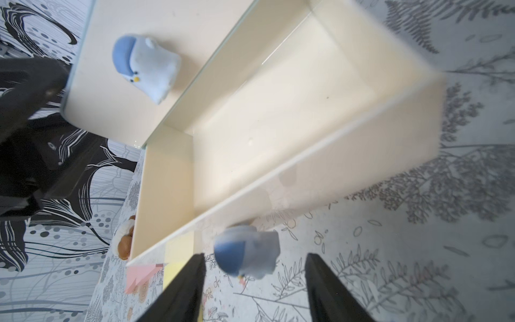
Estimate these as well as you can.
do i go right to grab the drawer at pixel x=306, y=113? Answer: Yes
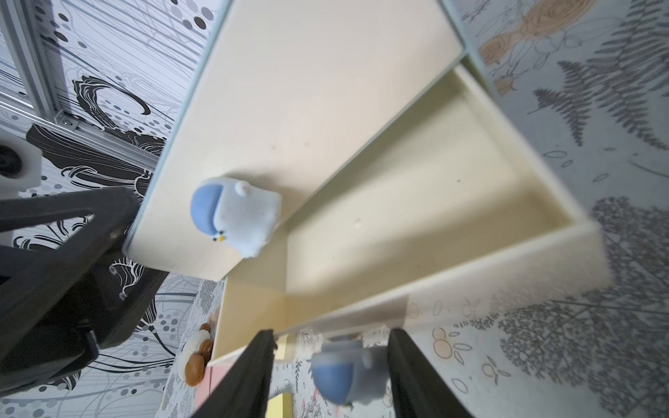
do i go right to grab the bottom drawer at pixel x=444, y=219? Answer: Yes
